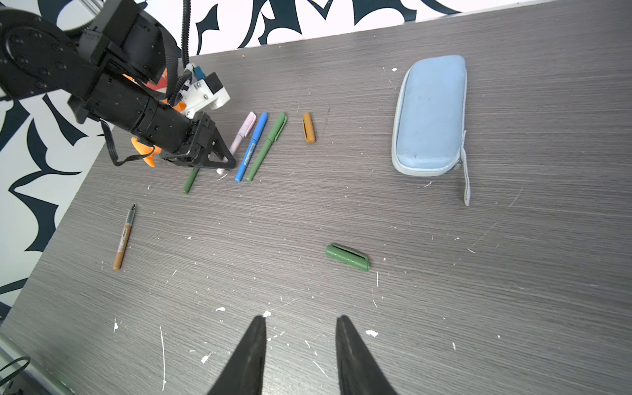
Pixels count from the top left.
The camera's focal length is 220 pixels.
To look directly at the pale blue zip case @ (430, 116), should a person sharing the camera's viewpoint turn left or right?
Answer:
right
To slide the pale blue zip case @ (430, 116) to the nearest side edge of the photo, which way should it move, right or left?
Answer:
right
